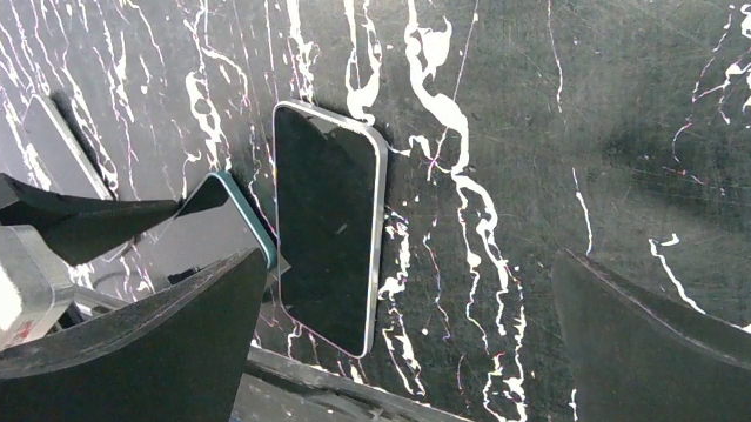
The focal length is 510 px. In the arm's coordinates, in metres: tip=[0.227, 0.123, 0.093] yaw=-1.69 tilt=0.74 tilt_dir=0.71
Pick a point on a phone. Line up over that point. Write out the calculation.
Phone: pixel (330, 152)
Where the gripper would land: (519, 178)
Gap right in the picture: about -0.095 m
Gap up in the picture: about -0.003 m
Picture right, in the arm's axes = (cos(yaw), sin(yaw)) = (cos(-1.69), sin(-1.69)) = (-0.119, -0.993)
Picture up, in the arm's axes = (-sin(yaw), cos(yaw)) = (0.993, -0.119)
Move = gap right * picture right + gap up * picture up = -0.095 * (-0.119, -0.993) + (-0.003) * (0.993, -0.119) = (0.008, 0.095) m
New position = tip + move = (0.227, 0.123) + (0.008, 0.095) = (0.235, 0.218) m
Distance to move = sqrt(0.008^2 + 0.095^2) = 0.095 m
Lined up to begin with (within 0.02 m)? 0.095 >= 0.02, so no
